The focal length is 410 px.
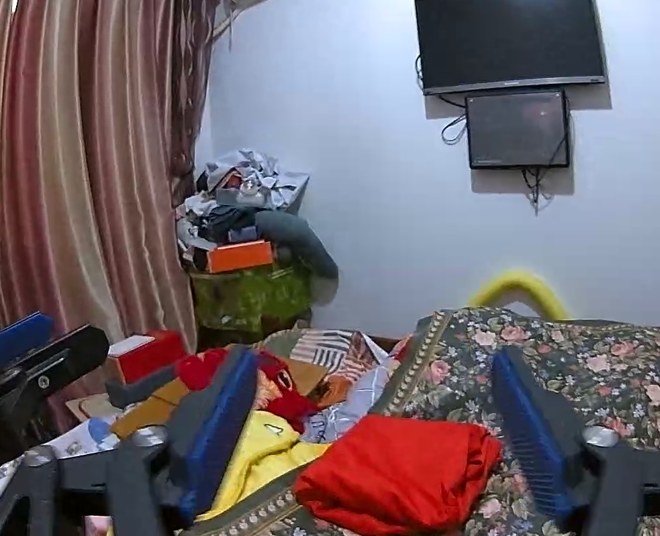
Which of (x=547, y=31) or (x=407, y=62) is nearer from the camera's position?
(x=547, y=31)

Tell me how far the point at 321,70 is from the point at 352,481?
178.1 centimetres

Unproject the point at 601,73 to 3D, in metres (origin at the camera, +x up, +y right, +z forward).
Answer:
(0.684, 0.940, 1.098)

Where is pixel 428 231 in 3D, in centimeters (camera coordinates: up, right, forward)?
(15.2, 41.2, 169.9)

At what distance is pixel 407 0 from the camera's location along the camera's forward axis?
147.7 centimetres

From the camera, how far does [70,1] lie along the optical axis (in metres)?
1.336

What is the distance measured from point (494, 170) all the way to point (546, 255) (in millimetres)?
395

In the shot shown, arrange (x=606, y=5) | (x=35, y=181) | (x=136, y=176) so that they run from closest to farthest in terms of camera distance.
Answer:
(x=606, y=5) < (x=35, y=181) < (x=136, y=176)

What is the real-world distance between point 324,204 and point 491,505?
1.645 m

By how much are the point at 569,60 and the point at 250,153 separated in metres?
1.475

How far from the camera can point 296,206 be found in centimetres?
199.9

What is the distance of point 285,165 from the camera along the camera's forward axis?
203.3 cm

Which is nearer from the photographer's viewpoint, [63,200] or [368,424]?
[368,424]

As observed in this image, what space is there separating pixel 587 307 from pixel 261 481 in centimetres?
140.6

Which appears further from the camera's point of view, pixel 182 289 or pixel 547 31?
pixel 182 289

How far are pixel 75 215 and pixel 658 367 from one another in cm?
201.1

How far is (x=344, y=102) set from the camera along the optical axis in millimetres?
1766

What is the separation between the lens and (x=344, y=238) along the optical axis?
6.359 feet

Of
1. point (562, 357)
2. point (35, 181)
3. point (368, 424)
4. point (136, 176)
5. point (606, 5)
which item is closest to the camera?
point (368, 424)

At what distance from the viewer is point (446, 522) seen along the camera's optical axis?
408 millimetres

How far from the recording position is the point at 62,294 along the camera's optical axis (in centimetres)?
146.6

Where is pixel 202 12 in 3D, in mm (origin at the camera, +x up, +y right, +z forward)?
(1439, -768, 1951)

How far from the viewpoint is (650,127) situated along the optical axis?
108.9cm
